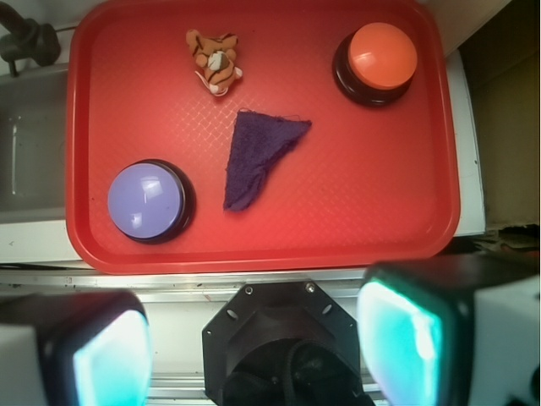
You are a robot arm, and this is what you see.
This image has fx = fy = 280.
How far is point (x=448, y=46) away from the orange button at (x=379, y=58) (cm)? Answer in a sentence. Don't guess: give "null" if it isn't shown.
Answer: Going straight from point (x=448, y=46) to the orange button at (x=379, y=58) covers 10.8 centimeters.
Let me know whether point (x=435, y=223) is farther from the camera than 40 centimeters. Yes or no?
Answer: No.
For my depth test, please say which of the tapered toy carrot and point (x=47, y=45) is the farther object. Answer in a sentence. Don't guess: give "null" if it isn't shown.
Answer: null
Where along the depth axis is point (x=86, y=41), counting from the camera (cm)? Answer in a sentence.
Answer: In this image, the depth of point (x=86, y=41) is roughly 31.6 centimeters.
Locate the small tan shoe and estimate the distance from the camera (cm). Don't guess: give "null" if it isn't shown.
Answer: null
Find a tiger. Give the pixel, then the depth in cm. Don't guess: give "null" if it isn't shown.
Answer: (x=216, y=62), 29.9 centimeters
